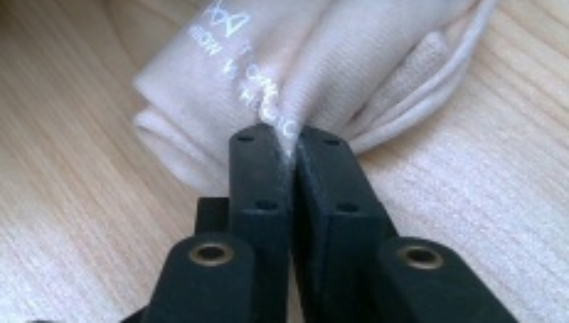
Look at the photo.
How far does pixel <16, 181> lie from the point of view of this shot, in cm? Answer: 11.9
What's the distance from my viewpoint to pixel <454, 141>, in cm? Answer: 12.0
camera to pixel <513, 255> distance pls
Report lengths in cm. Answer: 10.9
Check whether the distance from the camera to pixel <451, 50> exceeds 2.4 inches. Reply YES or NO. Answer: YES.
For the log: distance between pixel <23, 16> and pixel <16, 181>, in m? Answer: 0.049
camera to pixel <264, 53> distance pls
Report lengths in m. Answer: 0.099
